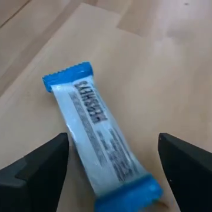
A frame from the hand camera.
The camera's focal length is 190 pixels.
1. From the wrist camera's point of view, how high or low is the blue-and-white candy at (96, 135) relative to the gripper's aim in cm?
Move 0.6 cm up.
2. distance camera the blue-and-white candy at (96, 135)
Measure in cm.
Roughly 10.3 cm from the viewpoint.
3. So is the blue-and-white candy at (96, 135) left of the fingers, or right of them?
Should be left.
